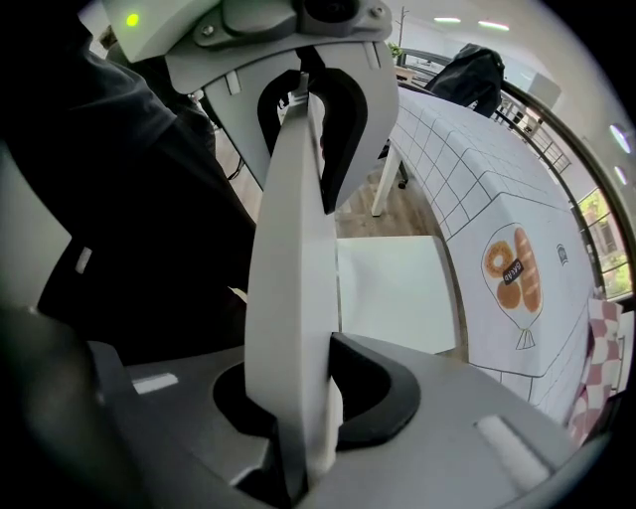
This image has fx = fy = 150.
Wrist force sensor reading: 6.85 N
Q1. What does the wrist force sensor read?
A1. The wrist force sensor reads 6.85 N.

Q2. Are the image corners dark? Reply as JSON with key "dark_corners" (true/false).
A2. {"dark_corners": true}

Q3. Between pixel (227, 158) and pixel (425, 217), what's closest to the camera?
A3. Pixel (425, 217) is closest.

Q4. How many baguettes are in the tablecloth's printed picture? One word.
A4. One

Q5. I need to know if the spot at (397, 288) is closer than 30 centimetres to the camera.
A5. no

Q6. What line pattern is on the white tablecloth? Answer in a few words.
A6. A grid of thin dark lines

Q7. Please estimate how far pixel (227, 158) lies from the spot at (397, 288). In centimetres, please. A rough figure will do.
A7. Looks like 209 centimetres.

